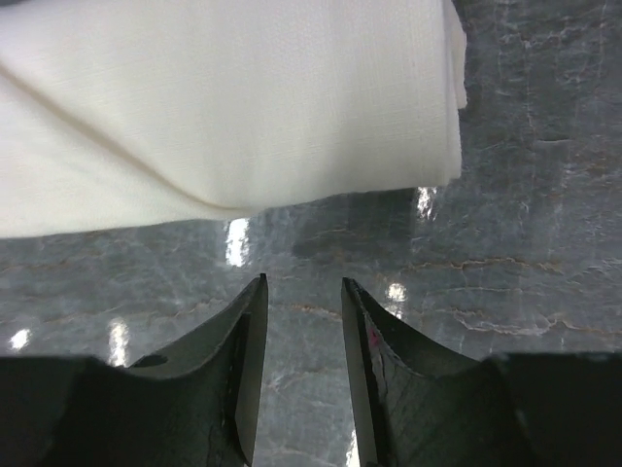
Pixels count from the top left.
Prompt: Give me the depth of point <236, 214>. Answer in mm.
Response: 147 millimetres.

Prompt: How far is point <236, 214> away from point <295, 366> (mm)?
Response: 89 millimetres.

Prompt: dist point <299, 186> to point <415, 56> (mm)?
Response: 53 millimetres.

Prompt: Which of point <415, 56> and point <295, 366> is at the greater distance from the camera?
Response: Point <295, 366>.

